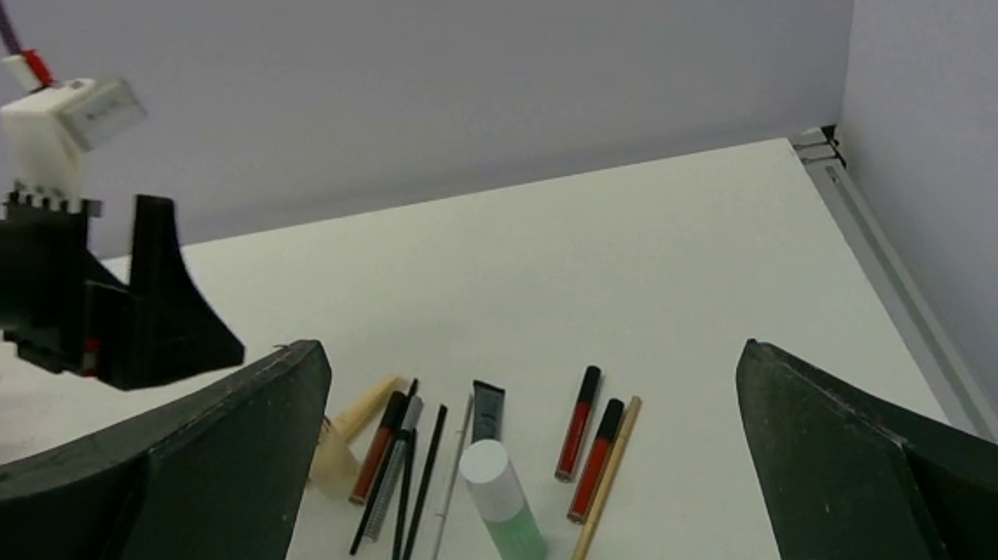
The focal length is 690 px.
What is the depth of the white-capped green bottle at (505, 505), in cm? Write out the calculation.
Physical size ≈ 2.7 cm
Edges: (482, 516), (524, 498)
Size in the image = √((524 - 482)² + (516 - 498)²) = 46 px
Distance = focal length · physical size / size in the image = 690 · 2.7 / 46 = 40.5 cm
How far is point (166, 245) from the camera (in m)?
0.35
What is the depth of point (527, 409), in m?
0.57
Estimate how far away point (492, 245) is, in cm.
73.8
